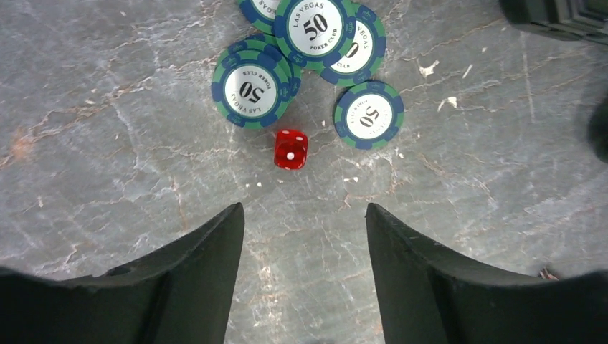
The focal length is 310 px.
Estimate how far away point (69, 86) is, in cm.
16.1
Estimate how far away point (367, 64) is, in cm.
16.3
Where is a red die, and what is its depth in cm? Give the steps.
Location: (290, 146)
Edge pixels: (289, 169), (292, 131)
Size in pixels = √((292 - 289)² + (169 - 131)²) = 38 px
Actual size ≈ 2.2 cm
Depth = focal length · actual size / size in pixels = 310 · 2.2 / 38 = 17.9 cm
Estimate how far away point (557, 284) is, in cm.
4.0
